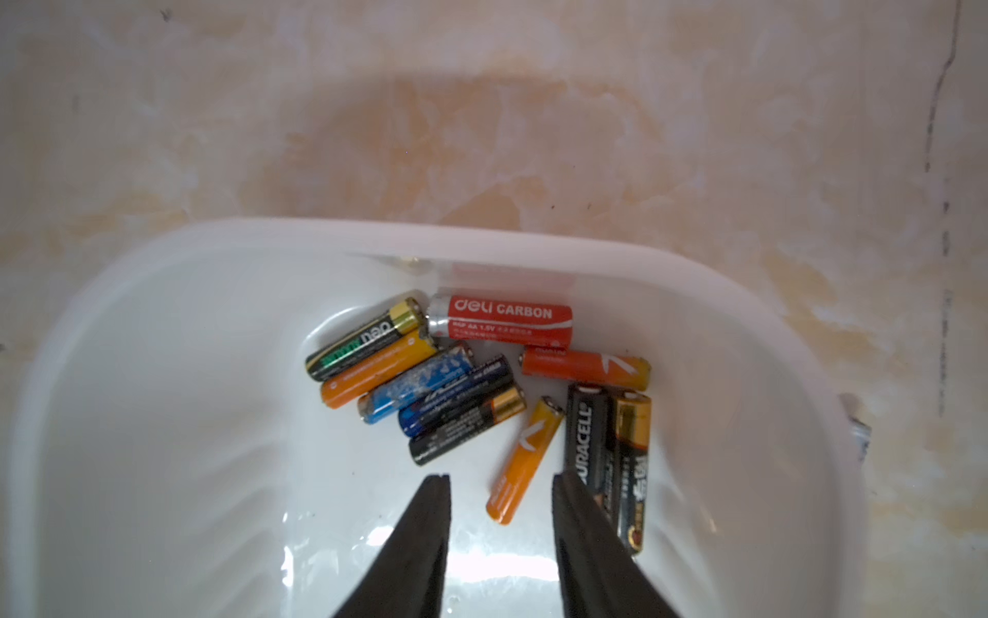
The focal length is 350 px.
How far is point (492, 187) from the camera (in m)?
0.13
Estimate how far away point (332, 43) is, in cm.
13.0
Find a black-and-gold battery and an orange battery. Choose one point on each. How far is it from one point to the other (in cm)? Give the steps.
Black-and-gold battery: at (403, 318), depth ≈ 12.0 cm
Orange battery: at (547, 417), depth ≈ 12.2 cm
Difference in the image plane ≈ 6.0 cm
Depth difference = 12.2 - 12.0 = 0.2 cm
Distance = sqrt(difference in the image plane^2 + depth difference^2) = sqrt(6.0^2 + 0.2^2) = 6.0 cm
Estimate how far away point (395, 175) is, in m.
0.13
